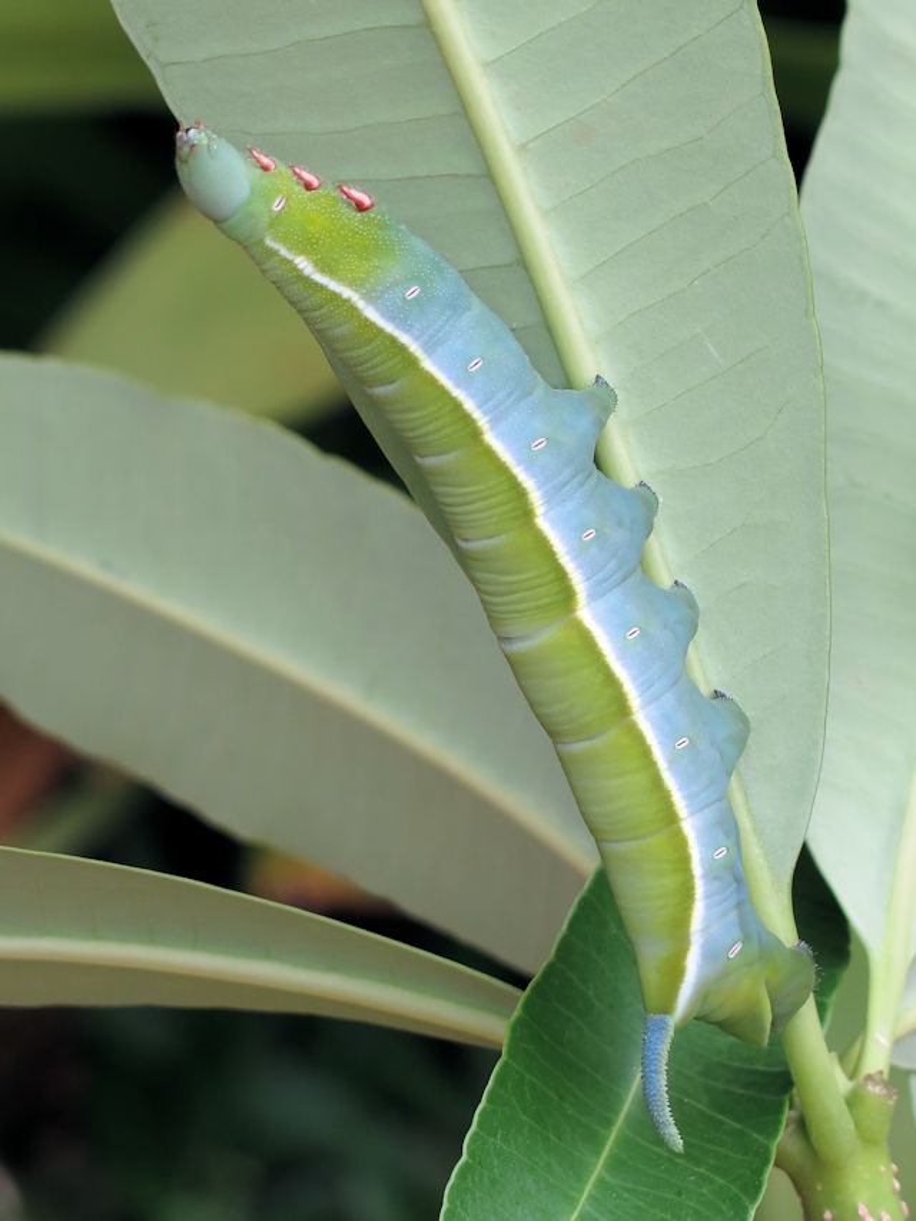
the depth at the spot at pixel 630,324 in m? Tell me briefly. Answer: The depth is 0.125 m.
What distance separates the caterpillar body segment from the camera in m? Tell me briefly. Answer: I'd estimate 0.128 m.
Give the depth of the spot at pixel 518,5 relative to the camera. Give it in m. Tell me briefly. Answer: 0.121 m.
What's the depth of the spot at pixel 505,448 in this frame in m? Tell me briefly. Answer: The spot at pixel 505,448 sits about 0.128 m away.
At what distance from the camera does the spot at pixel 324,212 appear in m? Tell me briefly. Answer: I'd estimate 0.124 m.
